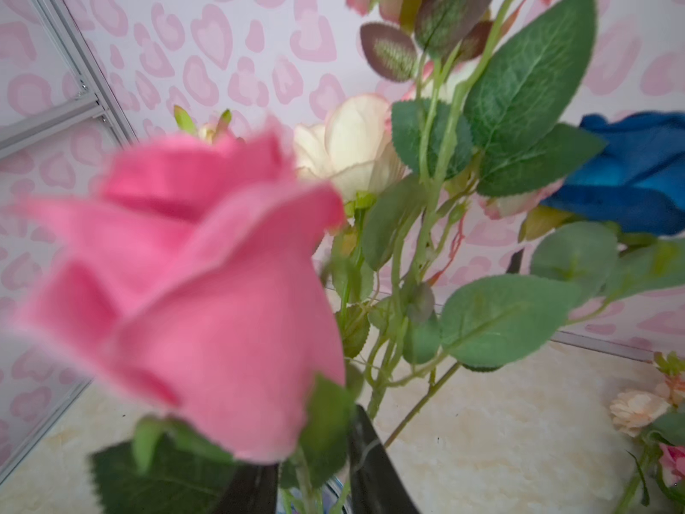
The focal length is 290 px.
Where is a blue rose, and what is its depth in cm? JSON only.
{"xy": [641, 186], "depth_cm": 10.6}
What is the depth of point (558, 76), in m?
0.098
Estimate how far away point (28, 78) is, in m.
0.491
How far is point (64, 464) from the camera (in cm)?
48.3
